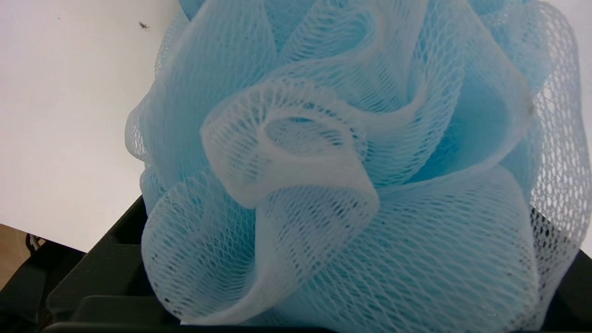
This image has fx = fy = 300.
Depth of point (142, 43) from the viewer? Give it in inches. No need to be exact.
5 in

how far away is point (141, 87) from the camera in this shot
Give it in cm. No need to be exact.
15 cm

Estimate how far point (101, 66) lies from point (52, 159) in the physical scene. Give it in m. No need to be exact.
0.08 m

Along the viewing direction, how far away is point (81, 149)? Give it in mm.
173 mm

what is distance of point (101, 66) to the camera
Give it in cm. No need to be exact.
14 cm

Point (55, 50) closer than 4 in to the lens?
No

